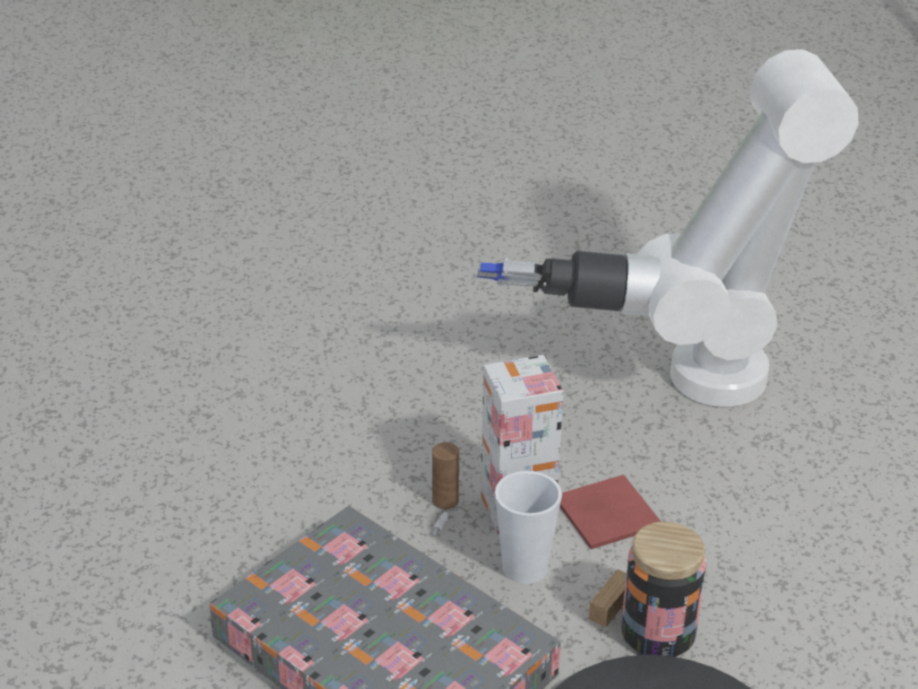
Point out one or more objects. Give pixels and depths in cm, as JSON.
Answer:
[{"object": "tile", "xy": [607, 511], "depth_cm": 180.4}]

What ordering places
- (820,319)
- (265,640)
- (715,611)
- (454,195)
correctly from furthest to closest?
(454,195) → (820,319) → (715,611) → (265,640)

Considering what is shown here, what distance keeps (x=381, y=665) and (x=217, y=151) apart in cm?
117.5

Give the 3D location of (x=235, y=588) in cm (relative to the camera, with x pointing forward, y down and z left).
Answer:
(163.8, 25.7, 23.5)

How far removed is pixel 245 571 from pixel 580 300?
0.50 meters

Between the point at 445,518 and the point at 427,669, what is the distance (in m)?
0.27

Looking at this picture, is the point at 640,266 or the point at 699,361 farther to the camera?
the point at 699,361

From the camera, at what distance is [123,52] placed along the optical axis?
2.78 meters

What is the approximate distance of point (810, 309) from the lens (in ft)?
7.05

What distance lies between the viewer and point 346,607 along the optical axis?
1617 mm

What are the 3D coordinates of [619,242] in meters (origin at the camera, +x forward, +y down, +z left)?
(2.285, -0.149, -0.236)

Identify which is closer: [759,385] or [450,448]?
[450,448]

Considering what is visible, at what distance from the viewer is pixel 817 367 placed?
2.04 meters

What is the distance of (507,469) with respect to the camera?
1.73 m

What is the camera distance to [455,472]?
1787 mm

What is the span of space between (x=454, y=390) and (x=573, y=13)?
1.18 m

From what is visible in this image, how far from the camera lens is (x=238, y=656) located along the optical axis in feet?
5.34

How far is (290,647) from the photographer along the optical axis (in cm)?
157.3
